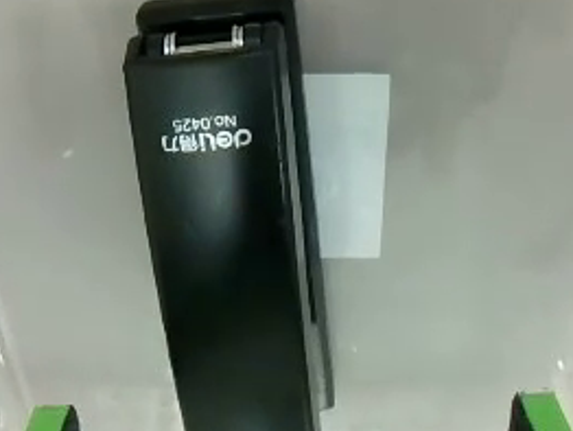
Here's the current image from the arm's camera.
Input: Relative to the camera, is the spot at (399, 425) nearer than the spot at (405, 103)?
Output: No.
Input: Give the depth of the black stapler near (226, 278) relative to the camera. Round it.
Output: 0.15 m.
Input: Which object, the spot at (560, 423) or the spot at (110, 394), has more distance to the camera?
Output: The spot at (110, 394).
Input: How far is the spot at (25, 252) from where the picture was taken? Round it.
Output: 0.20 m.
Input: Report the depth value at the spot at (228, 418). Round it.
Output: 0.17 m.
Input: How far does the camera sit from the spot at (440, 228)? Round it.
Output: 0.19 m.
